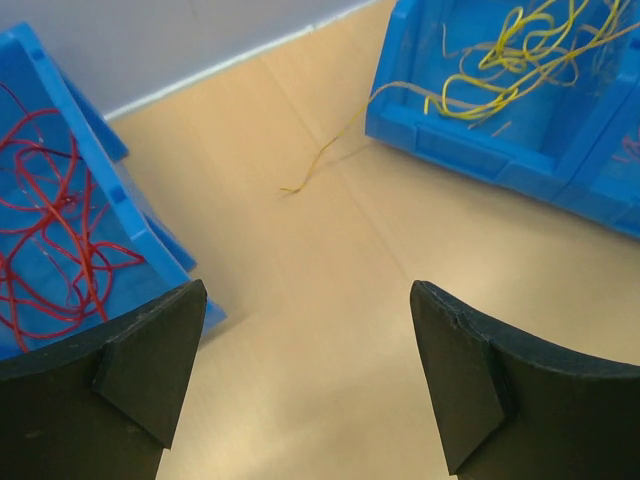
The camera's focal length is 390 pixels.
left/right shift for the larger blue bin at column 470, row 161: 11.8 cm right
end effector approach offset of the small blue plastic bin at column 161, row 245: 5.5 cm
lateral correction for the small blue plastic bin at column 161, row 245: left
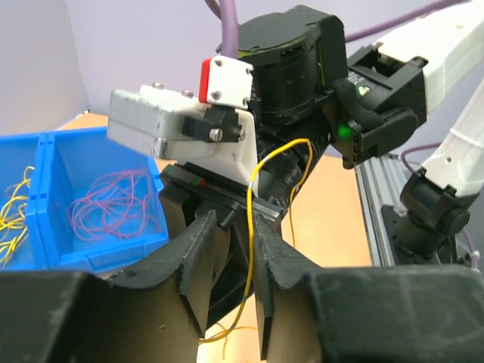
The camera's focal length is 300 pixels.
left/right shift for the blue bin at column 91, row 257: 18.6 cm left
end effector approach offset of the blue bin at column 91, row 257: 8.1 cm
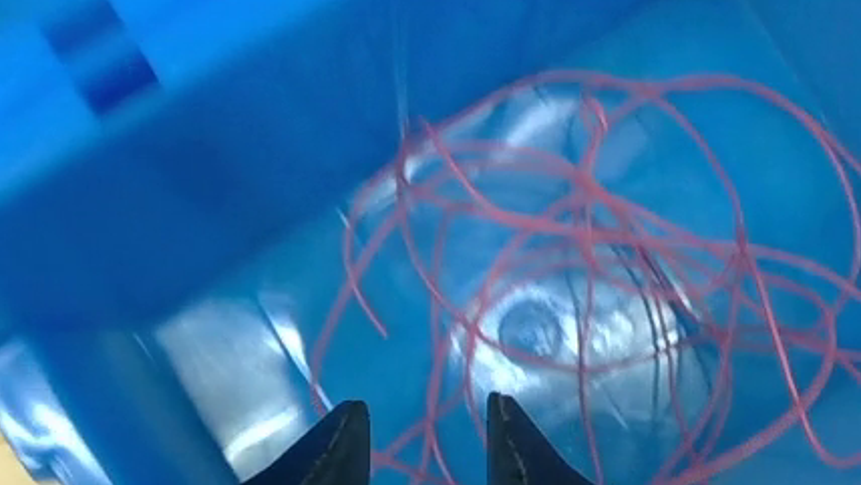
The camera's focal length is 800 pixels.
left/right shift for the blue bin at column 210, row 27: 3.2 cm left
end effector approach offset of the blue bin at column 210, row 27: 3.0 cm
